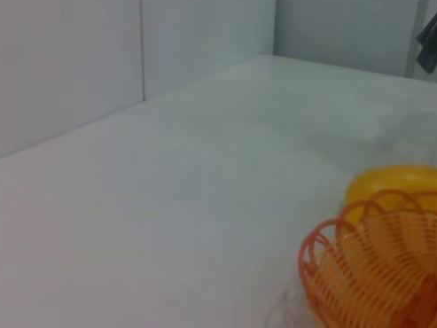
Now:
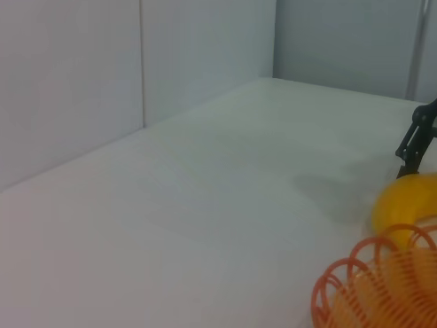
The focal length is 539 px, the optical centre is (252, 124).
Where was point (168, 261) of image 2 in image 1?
[164, 225]
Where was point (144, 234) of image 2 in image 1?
[140, 200]
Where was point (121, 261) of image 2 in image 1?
[118, 224]
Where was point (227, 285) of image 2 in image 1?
[220, 247]
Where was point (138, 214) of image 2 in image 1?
[135, 182]
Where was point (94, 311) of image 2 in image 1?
[90, 269]
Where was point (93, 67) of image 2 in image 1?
[92, 39]
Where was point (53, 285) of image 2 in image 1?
[51, 245]
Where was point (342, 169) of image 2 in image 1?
[338, 143]
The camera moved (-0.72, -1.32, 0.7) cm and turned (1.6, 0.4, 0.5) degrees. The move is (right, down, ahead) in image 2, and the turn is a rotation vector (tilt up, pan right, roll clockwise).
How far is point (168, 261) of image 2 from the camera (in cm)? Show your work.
Match in image 1: (164, 225)
Lens distortion: small
Without the rotation = (164, 225) rotated by (-1.6, -0.4, -0.5) degrees = (161, 242)
Disparity in y = 242 − 261 = -19 px
Pixels from centre = 242 − 124 = 118 px
Depth = (focal length × move down − pixels from centre × move ahead) ÷ disparity = (539 × (-1.32) − 118 × 0.7) ÷ (-19) = (-711.48 − 82.6) ÷ (-19) = -794.08 ÷ (-19) = 41.8 cm
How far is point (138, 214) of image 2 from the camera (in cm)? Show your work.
Match in image 1: (135, 182)
Lens distortion: small
Without the rotation = (135, 182) rotated by (-1.6, -0.4, -0.5) degrees = (131, 198)
Disparity in y = 198 − 214 = -16 px
Pixels from centre = 198 − 124 = 74 px
Depth = (focal length × move down − pixels from centre × move ahead) ÷ disparity = (539 × (-1.32) − 74 × 0.7) ÷ (-16) = (-711.48 − 51.8) ÷ (-16) = -763.28 ÷ (-16) = 47.7 cm
